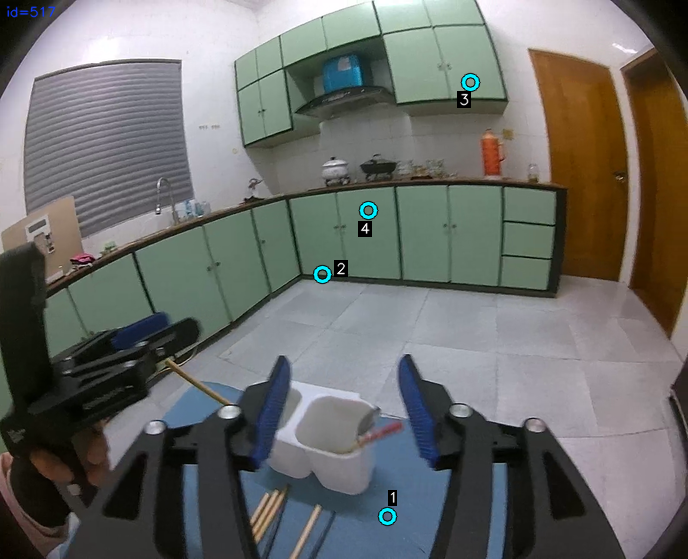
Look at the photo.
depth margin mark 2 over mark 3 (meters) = 1.2
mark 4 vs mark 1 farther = mark 4
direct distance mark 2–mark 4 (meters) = 0.8
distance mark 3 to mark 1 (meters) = 2.1
